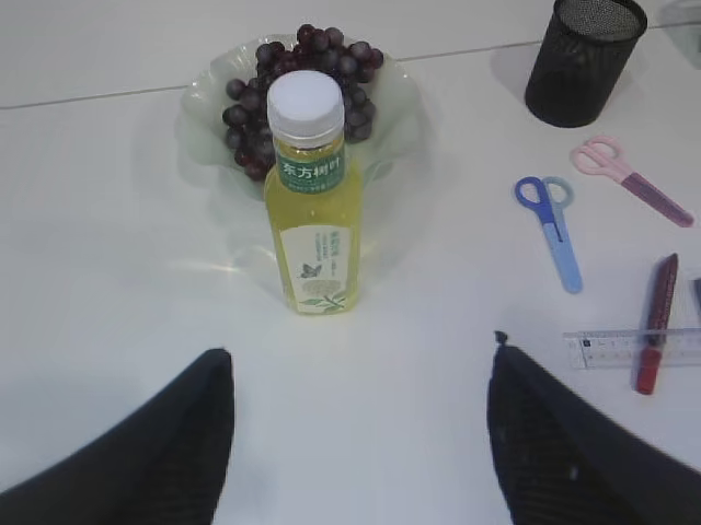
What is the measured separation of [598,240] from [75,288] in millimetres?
452

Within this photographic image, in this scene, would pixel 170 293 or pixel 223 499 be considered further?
pixel 170 293

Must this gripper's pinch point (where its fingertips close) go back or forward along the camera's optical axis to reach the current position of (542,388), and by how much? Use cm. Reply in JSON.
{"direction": "back", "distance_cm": 2.4}

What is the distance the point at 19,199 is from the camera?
19.88 inches

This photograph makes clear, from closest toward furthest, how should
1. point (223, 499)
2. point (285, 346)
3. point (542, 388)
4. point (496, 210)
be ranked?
point (542, 388) < point (223, 499) < point (285, 346) < point (496, 210)

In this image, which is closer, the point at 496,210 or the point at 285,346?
the point at 285,346

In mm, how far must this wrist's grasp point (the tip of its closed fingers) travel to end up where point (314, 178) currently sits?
202

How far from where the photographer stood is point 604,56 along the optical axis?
1.583 feet

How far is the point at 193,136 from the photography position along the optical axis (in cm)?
48.1

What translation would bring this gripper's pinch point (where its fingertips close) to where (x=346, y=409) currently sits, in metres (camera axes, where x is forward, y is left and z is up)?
(0.276, 0.006, -0.090)

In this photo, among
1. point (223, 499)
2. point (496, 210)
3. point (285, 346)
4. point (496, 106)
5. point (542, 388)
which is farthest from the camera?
point (496, 106)

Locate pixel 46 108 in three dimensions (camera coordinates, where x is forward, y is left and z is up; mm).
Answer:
(569, 319, 143)

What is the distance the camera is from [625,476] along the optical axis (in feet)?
0.233

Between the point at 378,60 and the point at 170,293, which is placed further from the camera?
the point at 378,60

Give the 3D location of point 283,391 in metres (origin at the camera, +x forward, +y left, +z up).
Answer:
(0.404, 0.051, -0.110)

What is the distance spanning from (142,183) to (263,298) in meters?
0.176

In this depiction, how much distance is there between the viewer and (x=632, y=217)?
494mm

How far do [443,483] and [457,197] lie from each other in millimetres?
252

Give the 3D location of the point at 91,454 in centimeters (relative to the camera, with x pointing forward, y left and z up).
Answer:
(7.8, 3.7, -3.0)

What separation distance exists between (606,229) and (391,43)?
1.054ft

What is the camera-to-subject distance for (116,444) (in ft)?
0.263

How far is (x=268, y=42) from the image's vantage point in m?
0.543

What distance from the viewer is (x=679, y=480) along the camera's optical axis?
0.229 ft

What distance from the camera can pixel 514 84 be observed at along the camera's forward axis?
59.2 centimetres

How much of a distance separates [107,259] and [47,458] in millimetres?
163

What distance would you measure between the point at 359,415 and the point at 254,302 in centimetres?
12.6

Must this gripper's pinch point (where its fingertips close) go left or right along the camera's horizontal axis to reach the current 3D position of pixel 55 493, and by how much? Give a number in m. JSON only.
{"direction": "left", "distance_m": 0.039}
